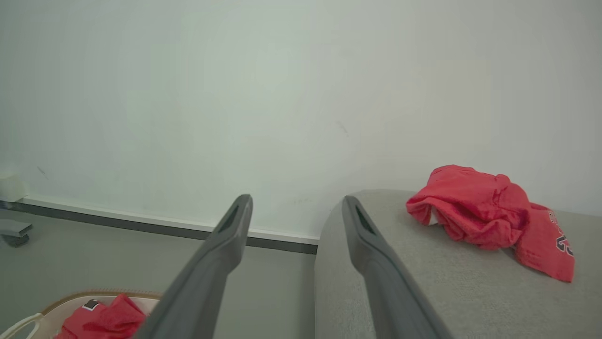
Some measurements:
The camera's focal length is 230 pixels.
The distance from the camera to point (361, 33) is 48.2 cm.
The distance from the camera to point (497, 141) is 56.2 cm.
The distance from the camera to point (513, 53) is 47.2 cm.
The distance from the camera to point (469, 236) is 29.6 cm.
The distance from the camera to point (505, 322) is 22.5 cm.
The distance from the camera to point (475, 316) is 23.4 cm.
